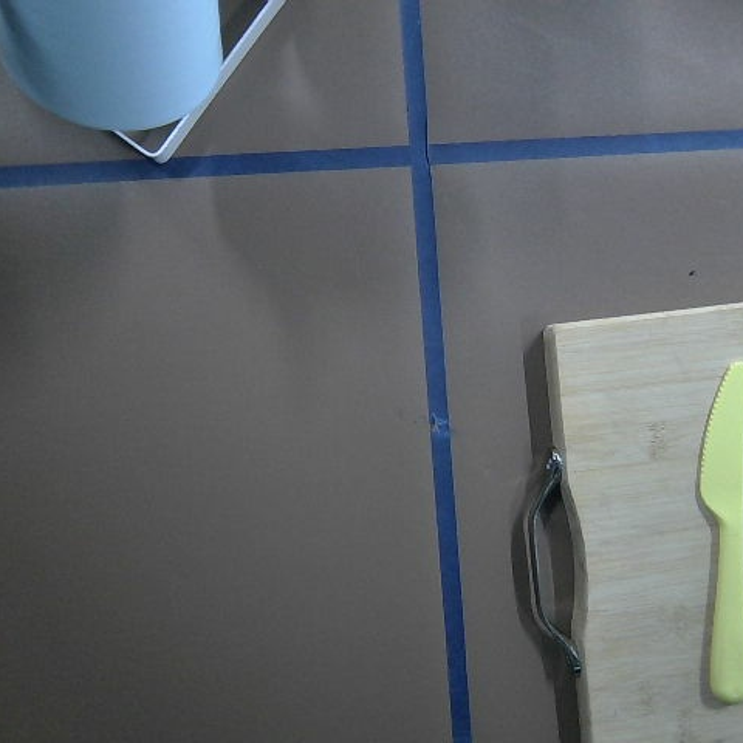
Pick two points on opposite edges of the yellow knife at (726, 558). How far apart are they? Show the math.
True span ≈ 16.8 cm
Edges: (724, 373), (728, 702)
Apparent span = √((728 − 724)² + (702 − 373)²) = 329 px
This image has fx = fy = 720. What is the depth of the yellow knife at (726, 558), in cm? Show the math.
Depth = focal length × true span ÷ apparent span = 720 × 16.8 ÷ 329 = 36.8 cm
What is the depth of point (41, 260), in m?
0.335
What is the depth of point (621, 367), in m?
0.355
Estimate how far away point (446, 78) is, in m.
0.352
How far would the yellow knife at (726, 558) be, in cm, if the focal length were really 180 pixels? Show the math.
Depth = focal length × true span ÷ apparent span = 180 × 16.8 ÷ 329 = 9.2 cm
